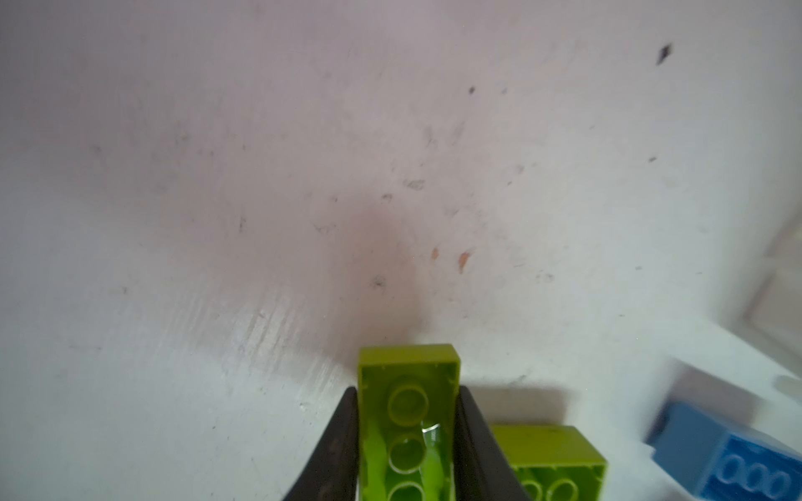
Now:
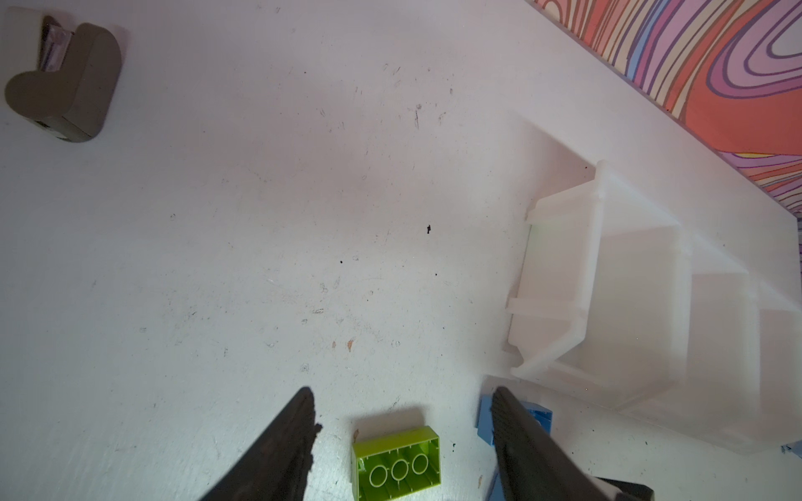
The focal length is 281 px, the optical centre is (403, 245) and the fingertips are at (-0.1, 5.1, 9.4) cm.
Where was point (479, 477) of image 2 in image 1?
out of view
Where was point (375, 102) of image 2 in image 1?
out of view
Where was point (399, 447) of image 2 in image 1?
[533, 464]
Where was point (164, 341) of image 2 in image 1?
[138, 180]
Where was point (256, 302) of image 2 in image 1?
[302, 140]
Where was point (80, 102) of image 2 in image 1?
out of view
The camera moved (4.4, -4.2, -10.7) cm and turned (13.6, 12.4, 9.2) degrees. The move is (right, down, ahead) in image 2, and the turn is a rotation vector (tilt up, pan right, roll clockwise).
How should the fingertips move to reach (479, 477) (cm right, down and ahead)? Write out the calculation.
In image 1: out of view, so can't triangulate
Estimated depth ≈ 24.7 cm
Right of the camera ≈ 6.7 cm
Down from the camera ≈ 19.1 cm
Offset = (right, down, depth) − fingertips = (6.7, 19.1, 24.7) − (-0.1, 5.1, 9.4) = (6.8, 14.0, 15.3) cm
Between the fingers? no
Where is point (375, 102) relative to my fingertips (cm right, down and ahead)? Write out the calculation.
In image 1: out of view, so can't triangulate
Estimated depth ≈ 25.3 cm
Right of the camera ≈ -2.5 cm
Down from the camera ≈ -12.0 cm
Offset = (right, down, depth) − fingertips = (-2.5, -12.0, 25.3) − (-0.1, 5.1, 9.4) = (-2.4, -17.1, 15.9) cm
Between the fingers? no
